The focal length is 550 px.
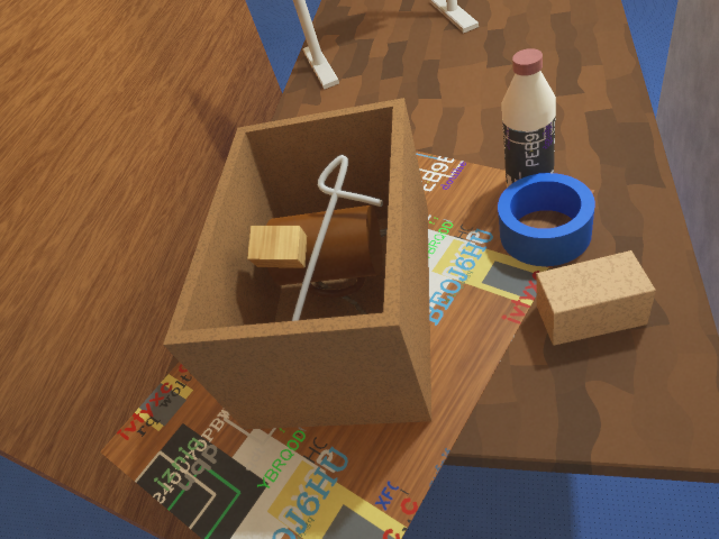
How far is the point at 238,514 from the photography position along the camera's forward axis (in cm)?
52.5

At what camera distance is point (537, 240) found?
23.35 inches

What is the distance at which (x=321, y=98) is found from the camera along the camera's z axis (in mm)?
972

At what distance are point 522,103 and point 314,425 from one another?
1.336ft

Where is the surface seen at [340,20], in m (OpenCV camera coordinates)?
(-0.039, -0.522, 1.150)

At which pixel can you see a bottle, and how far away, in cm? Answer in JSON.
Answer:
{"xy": [528, 119], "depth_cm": 60.0}

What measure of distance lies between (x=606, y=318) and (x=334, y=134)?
351 mm

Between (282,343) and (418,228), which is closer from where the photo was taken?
(282,343)

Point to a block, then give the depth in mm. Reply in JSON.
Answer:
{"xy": [276, 246], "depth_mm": 545}

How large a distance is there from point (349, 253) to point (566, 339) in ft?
0.78

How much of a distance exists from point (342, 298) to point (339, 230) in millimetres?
118

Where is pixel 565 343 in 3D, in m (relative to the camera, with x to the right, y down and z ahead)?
(0.210, 0.075, 0.558)

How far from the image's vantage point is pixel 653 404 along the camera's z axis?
49.8cm

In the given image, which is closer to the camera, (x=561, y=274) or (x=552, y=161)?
(x=561, y=274)

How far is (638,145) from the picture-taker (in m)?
0.71

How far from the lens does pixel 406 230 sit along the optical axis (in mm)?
504

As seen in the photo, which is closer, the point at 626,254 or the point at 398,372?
the point at 398,372

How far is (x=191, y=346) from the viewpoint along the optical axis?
1.498ft

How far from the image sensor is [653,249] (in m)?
0.60
